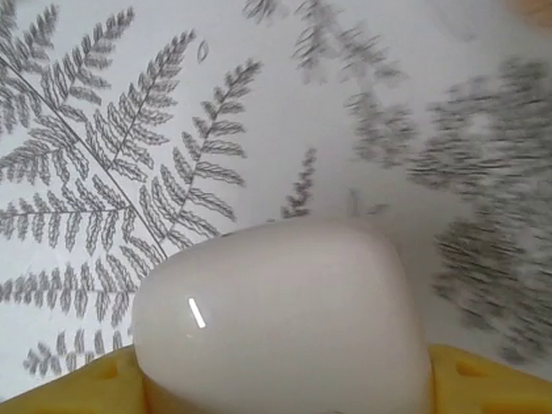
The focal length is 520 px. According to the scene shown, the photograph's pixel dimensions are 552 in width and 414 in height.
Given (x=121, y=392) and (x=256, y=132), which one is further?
(x=256, y=132)

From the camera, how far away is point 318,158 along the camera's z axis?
0.143 m

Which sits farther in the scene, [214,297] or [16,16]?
[16,16]

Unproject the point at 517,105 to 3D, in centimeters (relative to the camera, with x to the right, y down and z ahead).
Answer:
(6.9, -2.9, 14.3)

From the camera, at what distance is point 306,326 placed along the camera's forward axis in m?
0.073

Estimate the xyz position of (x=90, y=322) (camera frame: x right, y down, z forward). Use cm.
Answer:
(-5.2, 3.2, 14.5)

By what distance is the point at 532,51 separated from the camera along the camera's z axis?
142mm

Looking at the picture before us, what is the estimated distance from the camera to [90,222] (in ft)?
0.471

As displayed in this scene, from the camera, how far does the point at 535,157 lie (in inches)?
5.65

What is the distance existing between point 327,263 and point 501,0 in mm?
110

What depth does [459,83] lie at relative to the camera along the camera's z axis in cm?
14.2

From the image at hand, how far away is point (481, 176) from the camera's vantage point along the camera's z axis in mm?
144

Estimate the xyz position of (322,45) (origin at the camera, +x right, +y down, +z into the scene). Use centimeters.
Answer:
(1.3, -4.5, 14.1)

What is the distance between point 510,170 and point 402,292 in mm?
85

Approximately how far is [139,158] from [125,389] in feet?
0.258

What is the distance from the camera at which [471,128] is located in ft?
0.469

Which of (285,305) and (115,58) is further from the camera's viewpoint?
(115,58)

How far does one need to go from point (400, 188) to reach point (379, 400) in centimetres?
8.0

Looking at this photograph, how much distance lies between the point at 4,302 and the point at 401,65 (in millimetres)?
129

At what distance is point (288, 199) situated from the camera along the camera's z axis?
0.144 meters
